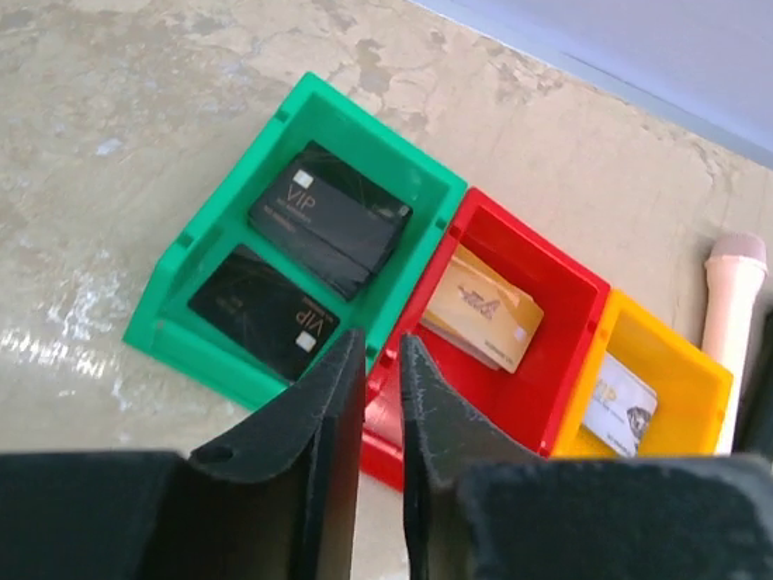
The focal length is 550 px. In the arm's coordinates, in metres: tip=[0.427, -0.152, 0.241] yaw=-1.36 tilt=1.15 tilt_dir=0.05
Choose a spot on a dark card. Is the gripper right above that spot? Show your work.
Dark card: at (248, 299)
Going straight down, the gripper lands at: (274, 381)
Offset right in the image ~ -0.020 m
Offset up in the image ~ 0.051 m
Image right, in the arm's axes = (cos(yaw), sin(yaw)) = (cos(-1.36), sin(-1.36)) = (0.209, -0.978)
Image up, in the arm's axes = (-sin(yaw), cos(yaw)) = (0.978, 0.209)
Move = offset right * image right + offset up * image up = -0.020 * (0.209, -0.978) + 0.051 * (0.978, 0.209) = (0.046, 0.030) m
New position = tip + move = (0.427, -0.152) + (0.046, 0.030) = (0.473, -0.122) m
Length of the move = sqrt(0.046**2 + 0.030**2) = 0.055 m
Lined up (within 0.02 m)? 0.055 >= 0.02, so no
